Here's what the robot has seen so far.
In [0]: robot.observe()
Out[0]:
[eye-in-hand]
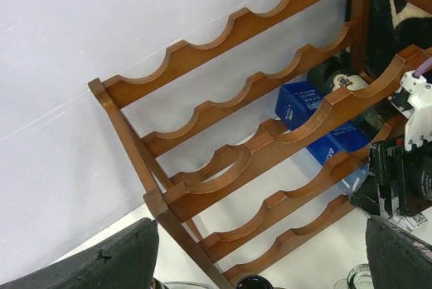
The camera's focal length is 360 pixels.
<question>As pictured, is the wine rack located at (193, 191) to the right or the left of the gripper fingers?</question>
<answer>left</answer>
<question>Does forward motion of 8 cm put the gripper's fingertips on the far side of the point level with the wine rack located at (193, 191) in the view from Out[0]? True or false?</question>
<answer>False.</answer>
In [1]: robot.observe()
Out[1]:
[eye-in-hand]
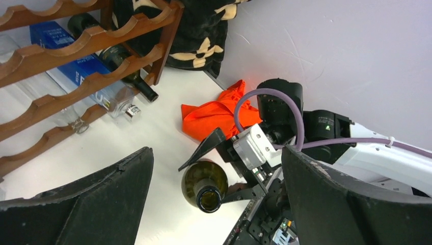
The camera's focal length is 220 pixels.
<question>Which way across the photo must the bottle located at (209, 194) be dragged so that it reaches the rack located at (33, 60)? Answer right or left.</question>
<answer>left</answer>
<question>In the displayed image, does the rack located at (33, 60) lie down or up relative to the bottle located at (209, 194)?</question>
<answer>up</answer>
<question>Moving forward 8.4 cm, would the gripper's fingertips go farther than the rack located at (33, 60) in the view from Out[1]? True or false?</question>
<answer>False.</answer>
